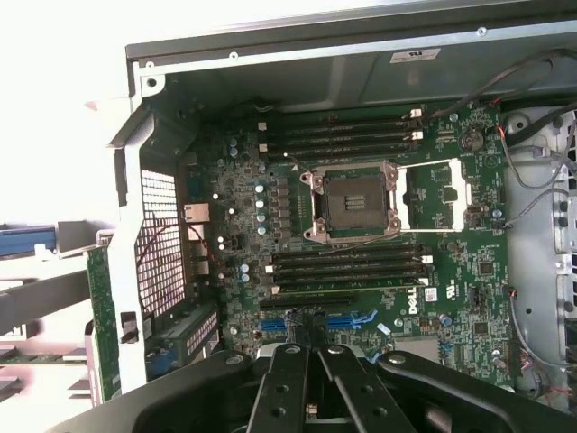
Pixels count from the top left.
1. Nearer to camera: the point at <394, 61>, or the point at <75, 373>?
The point at <394, 61>
2. How far does the camera sit from the point at <256, 313> in mm?
359 mm
3. Distance of the point at <501, 317> from the lens in mm?
341 mm
4. Can you tell how far the point at <487, 108> is from the camera in mm?
336 mm
5. How far is the point at <544, 233> from me, looking through this camera in mm?
348 mm
6. In this photo, does the point at <80, 354> lie less than 200 mm from the point the shot was taken from?
No
7. How far off is the point at <544, 233> from the point at <256, 313> in mm?
297 mm
